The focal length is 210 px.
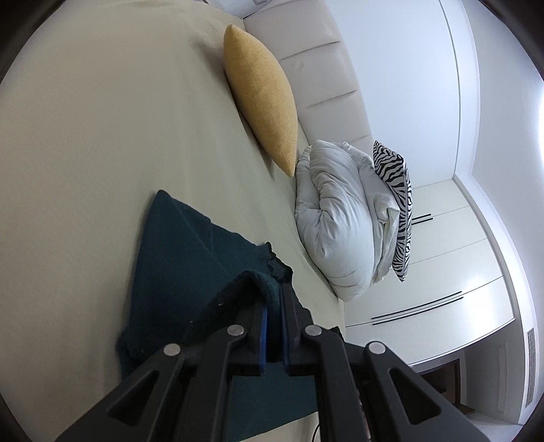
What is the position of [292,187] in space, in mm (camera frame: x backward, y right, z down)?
(-746, 76, -170)

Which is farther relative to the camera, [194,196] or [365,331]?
[365,331]

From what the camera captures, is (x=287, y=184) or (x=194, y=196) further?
(x=287, y=184)

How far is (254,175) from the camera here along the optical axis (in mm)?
419

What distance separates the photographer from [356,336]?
1595mm

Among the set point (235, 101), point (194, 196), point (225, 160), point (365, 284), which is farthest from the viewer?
point (365, 284)

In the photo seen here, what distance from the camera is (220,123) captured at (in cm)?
32.4

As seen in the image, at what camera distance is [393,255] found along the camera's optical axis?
751 mm

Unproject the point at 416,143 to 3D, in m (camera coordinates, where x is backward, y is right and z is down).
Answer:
(-1.642, 1.517, -0.949)

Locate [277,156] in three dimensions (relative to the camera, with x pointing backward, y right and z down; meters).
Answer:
(-0.497, 0.014, -0.195)

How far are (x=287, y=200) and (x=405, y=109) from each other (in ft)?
5.804

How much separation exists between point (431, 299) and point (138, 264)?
210.0cm

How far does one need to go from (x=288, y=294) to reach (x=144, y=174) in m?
0.165

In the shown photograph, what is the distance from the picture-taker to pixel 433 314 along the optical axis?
133.7cm

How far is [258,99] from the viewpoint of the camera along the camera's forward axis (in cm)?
38.3

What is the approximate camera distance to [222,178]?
297 mm

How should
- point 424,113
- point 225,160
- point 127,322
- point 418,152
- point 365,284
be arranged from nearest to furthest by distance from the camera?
point 127,322 → point 225,160 → point 365,284 → point 424,113 → point 418,152

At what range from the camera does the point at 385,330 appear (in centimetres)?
149.4

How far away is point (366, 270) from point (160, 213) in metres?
0.732

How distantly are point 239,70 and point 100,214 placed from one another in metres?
0.397

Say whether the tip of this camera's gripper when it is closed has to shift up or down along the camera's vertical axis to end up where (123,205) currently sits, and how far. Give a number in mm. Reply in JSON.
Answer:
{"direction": "up", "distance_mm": 58}

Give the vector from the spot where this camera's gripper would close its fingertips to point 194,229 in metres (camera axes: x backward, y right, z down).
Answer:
(-0.077, -0.081, -0.039)

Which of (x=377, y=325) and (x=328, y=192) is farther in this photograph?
(x=377, y=325)

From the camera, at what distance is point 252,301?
102 millimetres

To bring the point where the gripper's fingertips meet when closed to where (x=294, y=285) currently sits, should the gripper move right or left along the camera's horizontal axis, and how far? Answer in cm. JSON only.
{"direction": "right", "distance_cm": 5.2}

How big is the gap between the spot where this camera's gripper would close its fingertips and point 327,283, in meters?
0.775

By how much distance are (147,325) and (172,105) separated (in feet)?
0.838
